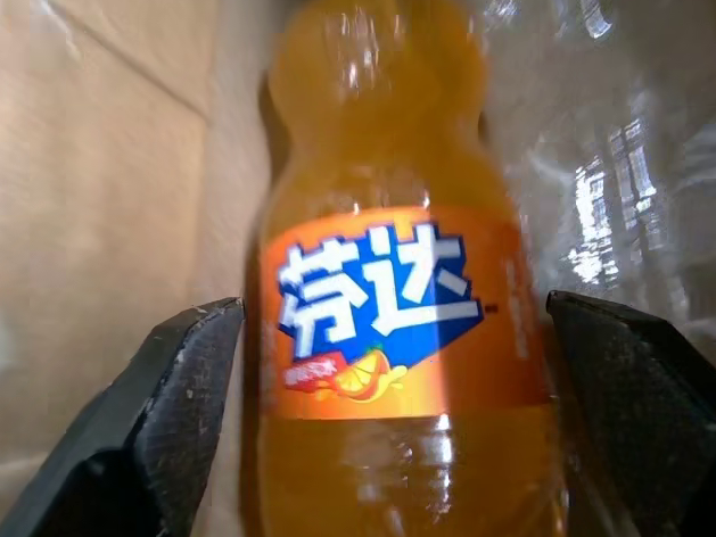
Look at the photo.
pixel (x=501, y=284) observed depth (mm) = 85
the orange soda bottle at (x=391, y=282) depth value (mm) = 83
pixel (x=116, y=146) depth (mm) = 99
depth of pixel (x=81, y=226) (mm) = 89
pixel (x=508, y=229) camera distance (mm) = 92
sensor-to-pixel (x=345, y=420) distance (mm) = 80
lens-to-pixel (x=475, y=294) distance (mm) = 83
